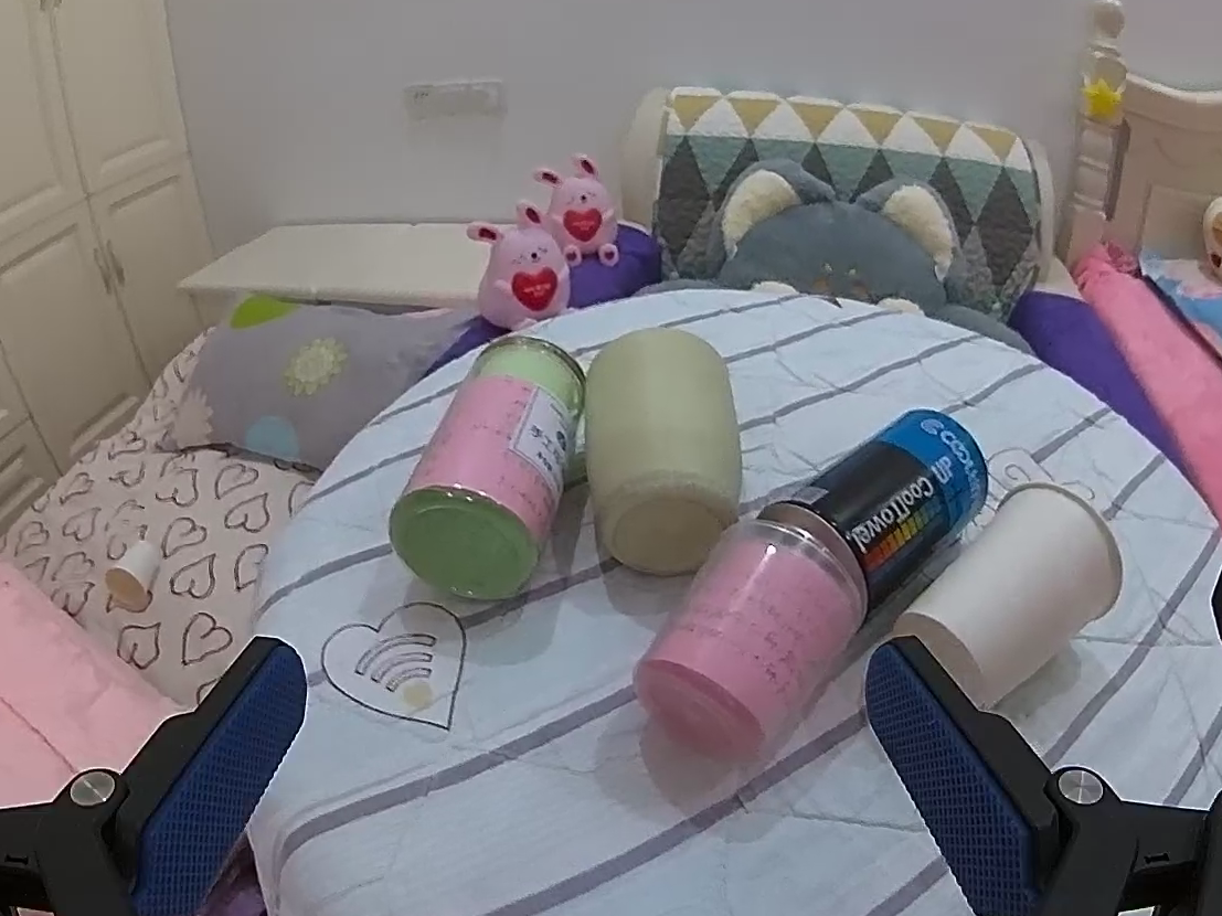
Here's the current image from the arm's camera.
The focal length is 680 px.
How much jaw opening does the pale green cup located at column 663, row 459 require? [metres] roughly 0.07 m
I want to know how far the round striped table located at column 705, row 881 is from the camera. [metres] About 0.19 m from the camera.
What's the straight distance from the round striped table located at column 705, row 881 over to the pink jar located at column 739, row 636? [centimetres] Roughly 9 cm in a straight line.
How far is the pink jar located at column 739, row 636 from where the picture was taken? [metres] The pink jar located at column 739, row 636 sits about 0.21 m away.
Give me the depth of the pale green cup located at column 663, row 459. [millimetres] I'd estimate 289 mm.
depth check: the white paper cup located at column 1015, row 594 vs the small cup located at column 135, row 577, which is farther The more distant is the small cup.
